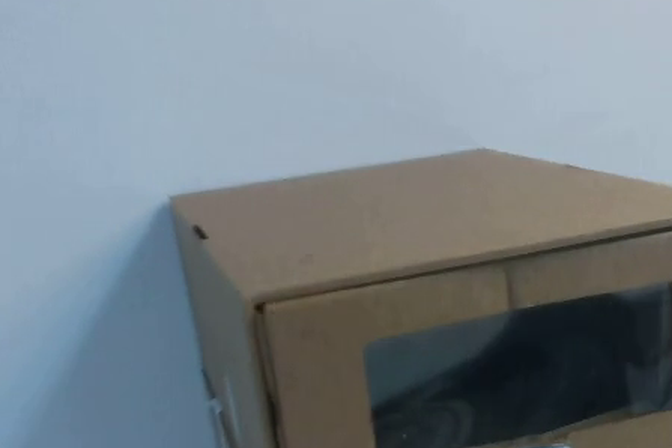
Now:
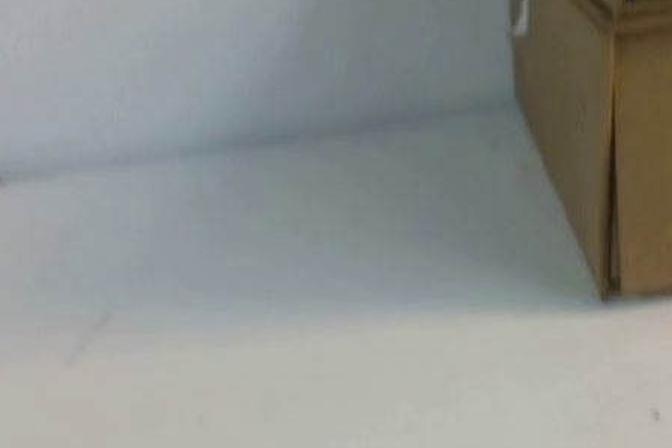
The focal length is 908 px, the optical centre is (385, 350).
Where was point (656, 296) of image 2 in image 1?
out of view
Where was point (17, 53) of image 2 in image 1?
out of view
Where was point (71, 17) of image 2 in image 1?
out of view
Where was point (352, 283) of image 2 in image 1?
out of view
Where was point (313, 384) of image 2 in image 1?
out of view
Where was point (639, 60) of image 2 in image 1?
out of view
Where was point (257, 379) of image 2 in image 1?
out of view
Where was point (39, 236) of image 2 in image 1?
out of view
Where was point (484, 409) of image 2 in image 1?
out of view
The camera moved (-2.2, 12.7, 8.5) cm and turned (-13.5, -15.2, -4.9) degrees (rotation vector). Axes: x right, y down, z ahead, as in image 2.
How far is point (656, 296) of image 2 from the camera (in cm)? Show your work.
In image 1: out of view, so can't triangulate
Depth ≈ 42.5 cm
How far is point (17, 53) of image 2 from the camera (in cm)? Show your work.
In image 1: out of view, so can't triangulate
Depth ≈ 58.3 cm
